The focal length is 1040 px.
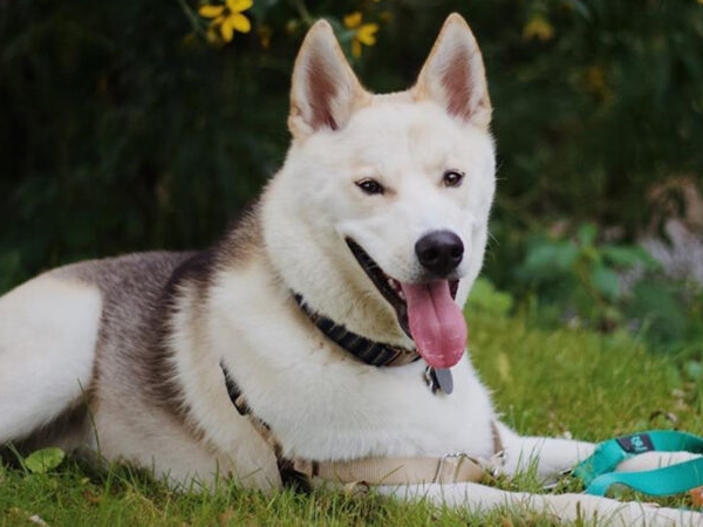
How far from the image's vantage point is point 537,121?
6.50 metres

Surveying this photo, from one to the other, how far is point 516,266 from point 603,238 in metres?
0.84

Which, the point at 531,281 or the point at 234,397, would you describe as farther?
the point at 531,281

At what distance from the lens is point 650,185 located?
6488 millimetres

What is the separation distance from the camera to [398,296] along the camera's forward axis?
2.83 meters

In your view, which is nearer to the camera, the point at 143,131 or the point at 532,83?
the point at 143,131

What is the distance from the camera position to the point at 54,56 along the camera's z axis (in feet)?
18.2

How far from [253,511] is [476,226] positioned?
1.03m

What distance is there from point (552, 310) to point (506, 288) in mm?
677

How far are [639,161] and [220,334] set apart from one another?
3.93 m

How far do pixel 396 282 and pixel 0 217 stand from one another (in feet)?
12.0

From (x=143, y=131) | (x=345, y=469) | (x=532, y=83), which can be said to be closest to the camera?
(x=345, y=469)

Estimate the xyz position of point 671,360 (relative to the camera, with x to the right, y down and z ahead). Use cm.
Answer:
(149, 45, 484)

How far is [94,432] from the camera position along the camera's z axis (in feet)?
11.3

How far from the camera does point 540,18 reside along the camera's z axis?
6062 mm

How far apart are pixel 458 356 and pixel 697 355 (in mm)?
2728

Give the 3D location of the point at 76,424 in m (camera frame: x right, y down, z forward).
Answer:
(-0.94, 0.55, 3.54)

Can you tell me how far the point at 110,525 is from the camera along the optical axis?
8.98ft

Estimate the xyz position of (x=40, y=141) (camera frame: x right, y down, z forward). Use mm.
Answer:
(-1748, -688, 5818)

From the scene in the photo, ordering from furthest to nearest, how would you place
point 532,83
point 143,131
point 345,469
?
point 532,83 → point 143,131 → point 345,469

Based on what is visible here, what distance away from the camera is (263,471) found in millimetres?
3085

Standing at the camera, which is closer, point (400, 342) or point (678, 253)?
point (400, 342)

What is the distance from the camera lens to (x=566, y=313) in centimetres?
592
